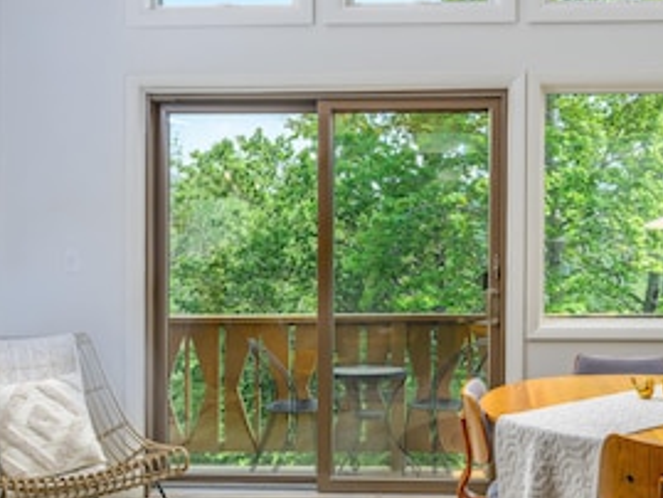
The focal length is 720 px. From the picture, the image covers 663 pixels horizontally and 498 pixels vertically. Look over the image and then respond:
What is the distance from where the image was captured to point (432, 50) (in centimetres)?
366

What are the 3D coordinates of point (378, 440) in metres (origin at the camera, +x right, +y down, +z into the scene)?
(0.27, 1.02, 3.80)

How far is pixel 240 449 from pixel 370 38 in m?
2.29

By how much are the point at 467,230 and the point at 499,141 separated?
0.49 m

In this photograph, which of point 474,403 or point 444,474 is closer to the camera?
point 474,403

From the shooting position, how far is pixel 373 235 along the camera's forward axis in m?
3.78

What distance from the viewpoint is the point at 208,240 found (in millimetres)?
3991

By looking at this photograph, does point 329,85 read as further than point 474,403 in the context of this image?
Yes

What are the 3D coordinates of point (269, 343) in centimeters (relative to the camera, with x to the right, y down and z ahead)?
(-31, 51, 394)

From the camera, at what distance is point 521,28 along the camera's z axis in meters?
3.60

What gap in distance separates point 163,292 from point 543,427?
2.53 m

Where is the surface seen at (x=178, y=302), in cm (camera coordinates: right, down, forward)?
(-80, 29, 402)

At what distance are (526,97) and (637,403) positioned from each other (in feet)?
5.97

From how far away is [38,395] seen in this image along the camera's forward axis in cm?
347

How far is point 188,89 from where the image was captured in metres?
3.86

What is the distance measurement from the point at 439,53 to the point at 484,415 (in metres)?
2.12

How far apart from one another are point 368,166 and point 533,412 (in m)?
1.94

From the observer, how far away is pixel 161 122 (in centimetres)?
400

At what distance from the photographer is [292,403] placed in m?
3.91

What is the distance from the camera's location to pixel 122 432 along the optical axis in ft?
12.5

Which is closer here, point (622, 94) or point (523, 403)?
point (523, 403)
